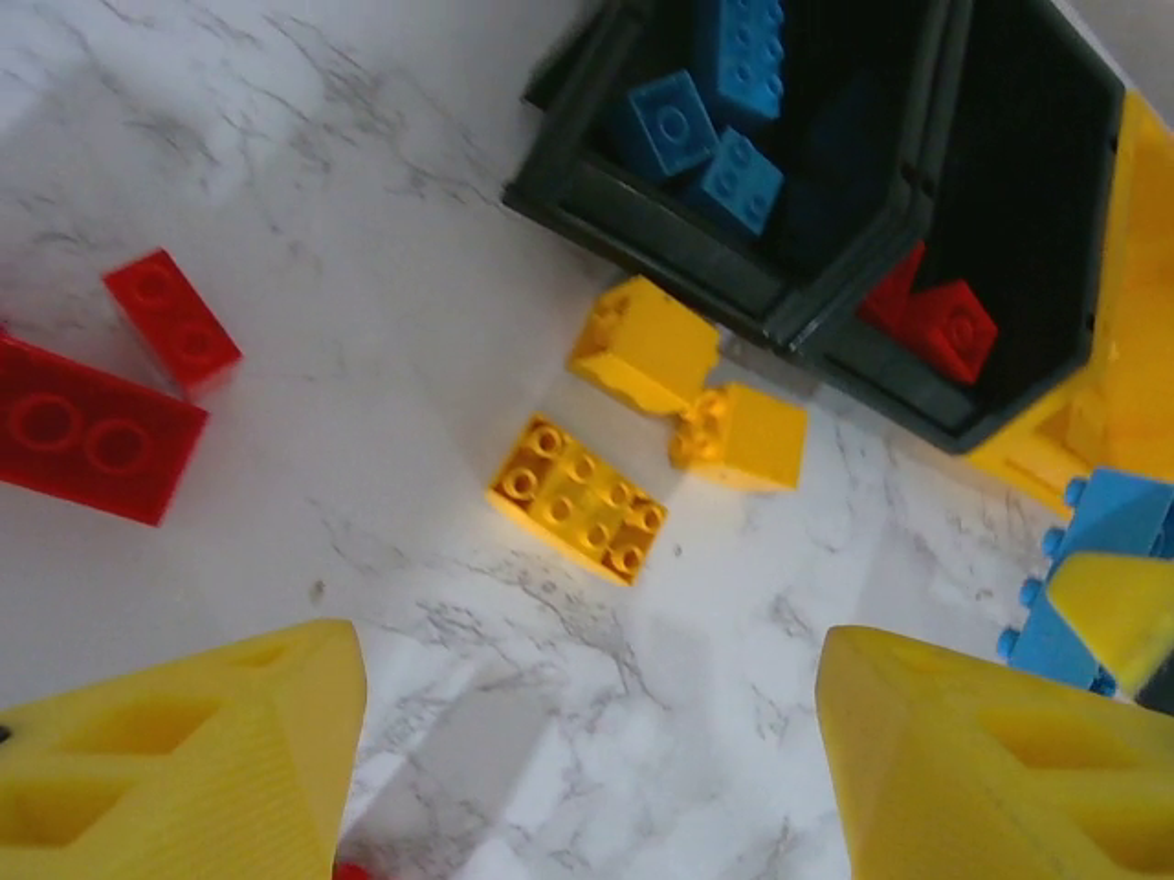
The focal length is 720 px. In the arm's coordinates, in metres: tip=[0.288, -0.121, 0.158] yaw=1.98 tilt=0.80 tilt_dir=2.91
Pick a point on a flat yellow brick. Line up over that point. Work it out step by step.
Flat yellow brick: at (578, 499)
Spot straight below the gripper: (345, 569)
Offset right in the picture ≈ 0.071 m
Offset up in the picture ≈ 0.023 m
Picture right, in the arm's axes = (cos(yaw), sin(yaw)) = (cos(1.98), sin(1.98)) = (-0.398, 0.917)
Picture up, in the arm's axes = (-sin(yaw), cos(yaw)) = (-0.917, -0.398)
Move = offset right × picture right + offset up × picture up = 0.071 × (-0.398, 0.917) + 0.023 × (-0.917, -0.398) = (-0.049, 0.056) m
Target = tip + move = (0.288, -0.121) + (-0.049, 0.056) = (0.239, -0.065) m
Distance to move = √((-0.049)² + 0.056²) = 0.074 m
Lined up already (within 0.02 m)? 0.074 ≥ 0.02, so no
